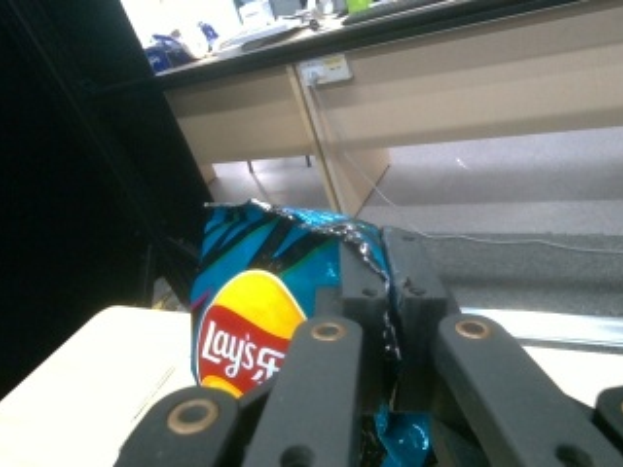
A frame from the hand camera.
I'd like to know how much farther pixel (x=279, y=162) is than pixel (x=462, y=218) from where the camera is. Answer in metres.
1.0 m.
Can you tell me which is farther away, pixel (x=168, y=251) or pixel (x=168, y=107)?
Pixel (x=168, y=251).
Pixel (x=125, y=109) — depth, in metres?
1.2 m.
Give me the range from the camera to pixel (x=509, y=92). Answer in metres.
1.2 m.
